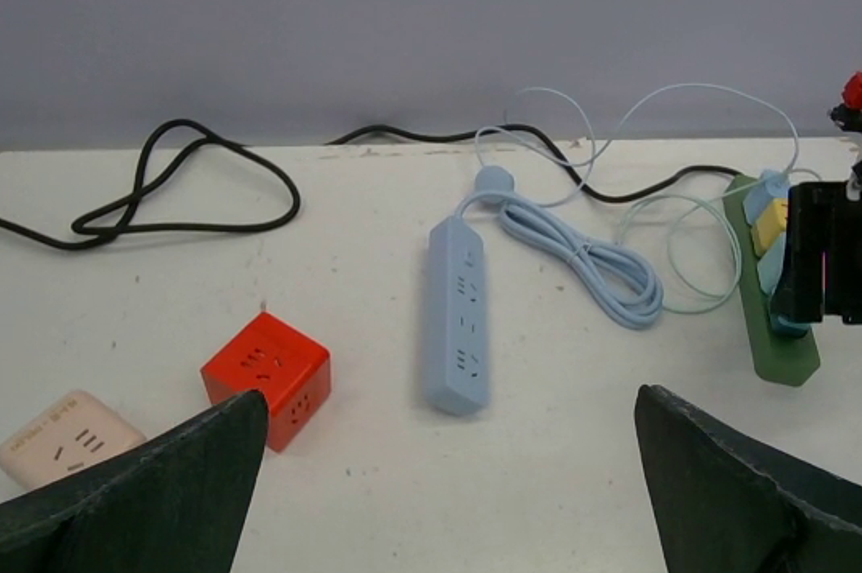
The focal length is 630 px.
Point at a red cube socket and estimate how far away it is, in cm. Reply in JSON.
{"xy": [271, 359], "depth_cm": 40.3}
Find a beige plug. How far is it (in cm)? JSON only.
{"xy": [78, 433], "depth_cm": 35.3}
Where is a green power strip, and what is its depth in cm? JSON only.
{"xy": [783, 359], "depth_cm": 52.3}
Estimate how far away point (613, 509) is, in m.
0.44
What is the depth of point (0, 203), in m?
0.51
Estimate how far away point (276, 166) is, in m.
0.58
